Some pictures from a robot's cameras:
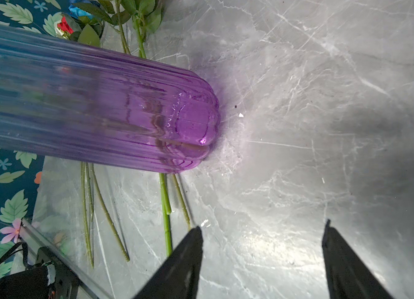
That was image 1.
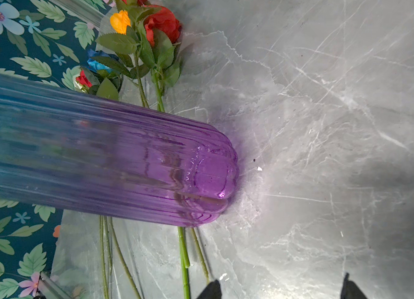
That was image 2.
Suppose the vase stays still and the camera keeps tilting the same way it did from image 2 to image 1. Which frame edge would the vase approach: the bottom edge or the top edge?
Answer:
the top edge
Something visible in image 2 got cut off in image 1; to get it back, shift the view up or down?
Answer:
up
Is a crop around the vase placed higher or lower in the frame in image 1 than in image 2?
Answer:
higher
